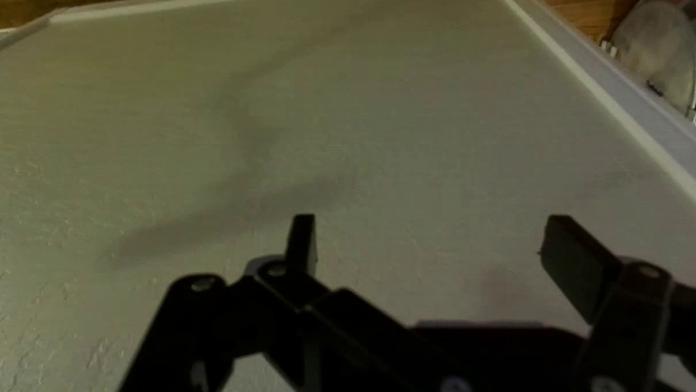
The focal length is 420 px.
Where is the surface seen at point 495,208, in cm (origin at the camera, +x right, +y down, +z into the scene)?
(13.9, 1.2, 39.7)

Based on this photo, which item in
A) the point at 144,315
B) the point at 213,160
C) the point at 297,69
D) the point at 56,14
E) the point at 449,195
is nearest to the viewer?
the point at 144,315

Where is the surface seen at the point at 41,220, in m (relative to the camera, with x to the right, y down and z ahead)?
(-0.347, 0.028, 0.483)

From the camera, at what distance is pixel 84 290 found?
38.9 centimetres

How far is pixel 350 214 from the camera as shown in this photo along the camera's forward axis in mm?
419

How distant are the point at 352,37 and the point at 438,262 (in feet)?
1.995

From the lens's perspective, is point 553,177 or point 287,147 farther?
point 287,147

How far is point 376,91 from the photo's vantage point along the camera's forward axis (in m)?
0.626

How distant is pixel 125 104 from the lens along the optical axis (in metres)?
0.709

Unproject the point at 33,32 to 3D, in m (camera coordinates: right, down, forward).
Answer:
(-0.881, -0.458, 1.193)

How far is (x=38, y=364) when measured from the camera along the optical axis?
1.088 feet

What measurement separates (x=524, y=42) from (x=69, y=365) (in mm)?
749

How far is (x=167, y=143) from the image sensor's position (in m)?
0.584

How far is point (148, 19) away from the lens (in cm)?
115.9

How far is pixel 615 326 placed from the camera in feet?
0.285

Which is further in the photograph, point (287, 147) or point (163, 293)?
point (287, 147)

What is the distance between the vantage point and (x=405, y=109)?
0.572 m

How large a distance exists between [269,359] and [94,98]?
2.610 feet

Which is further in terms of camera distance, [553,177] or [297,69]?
[297,69]

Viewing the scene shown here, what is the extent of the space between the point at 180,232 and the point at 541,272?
0.340 metres

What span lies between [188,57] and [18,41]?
2.072 feet

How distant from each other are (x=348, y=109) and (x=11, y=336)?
1.439 feet

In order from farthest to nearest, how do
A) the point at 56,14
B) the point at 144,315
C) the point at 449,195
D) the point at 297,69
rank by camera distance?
the point at 56,14, the point at 297,69, the point at 449,195, the point at 144,315
